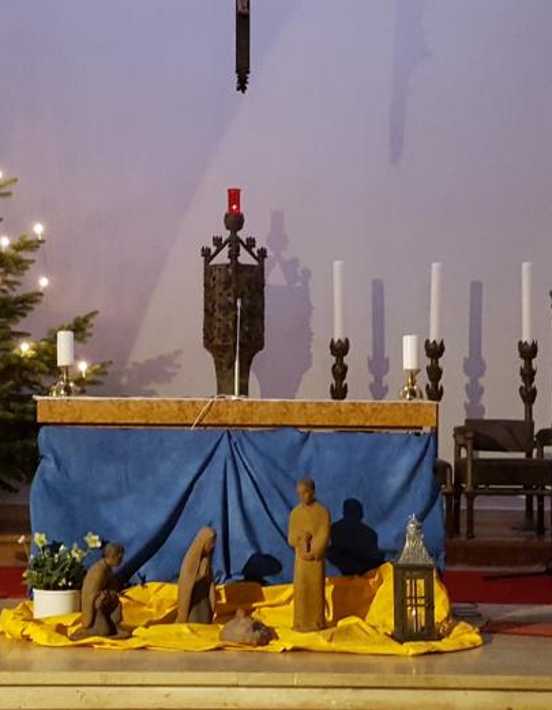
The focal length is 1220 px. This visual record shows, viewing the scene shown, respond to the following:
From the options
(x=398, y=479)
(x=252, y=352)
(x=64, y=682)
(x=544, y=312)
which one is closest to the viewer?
(x=64, y=682)

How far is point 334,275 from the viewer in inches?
301

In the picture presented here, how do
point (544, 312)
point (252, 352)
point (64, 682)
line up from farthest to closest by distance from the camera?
point (544, 312), point (252, 352), point (64, 682)

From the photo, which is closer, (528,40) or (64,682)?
(64,682)

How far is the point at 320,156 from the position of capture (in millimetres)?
8734

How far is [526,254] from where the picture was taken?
8.70 meters

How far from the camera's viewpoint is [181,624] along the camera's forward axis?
5.02 meters

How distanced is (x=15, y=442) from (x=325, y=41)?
3.72 metres

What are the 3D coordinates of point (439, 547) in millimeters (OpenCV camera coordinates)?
(708, 832, 5322)

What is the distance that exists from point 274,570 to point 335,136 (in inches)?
165

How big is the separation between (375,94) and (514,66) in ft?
3.34

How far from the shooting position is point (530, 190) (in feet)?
28.6

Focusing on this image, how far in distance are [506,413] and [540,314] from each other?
74cm

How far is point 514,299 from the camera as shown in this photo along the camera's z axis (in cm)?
870

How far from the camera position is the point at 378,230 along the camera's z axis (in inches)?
342

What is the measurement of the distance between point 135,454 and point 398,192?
3.91 metres

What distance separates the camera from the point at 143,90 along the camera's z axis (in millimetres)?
8749

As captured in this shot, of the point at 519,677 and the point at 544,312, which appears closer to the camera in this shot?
the point at 519,677

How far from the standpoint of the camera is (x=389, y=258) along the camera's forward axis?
8685 millimetres

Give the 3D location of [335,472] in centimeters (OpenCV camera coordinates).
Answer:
(26, 52, 542)

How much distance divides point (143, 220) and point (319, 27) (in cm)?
189

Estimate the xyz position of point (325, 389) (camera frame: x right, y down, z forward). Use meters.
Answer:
(0.35, 0.24, 8.67)

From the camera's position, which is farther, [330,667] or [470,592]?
[470,592]
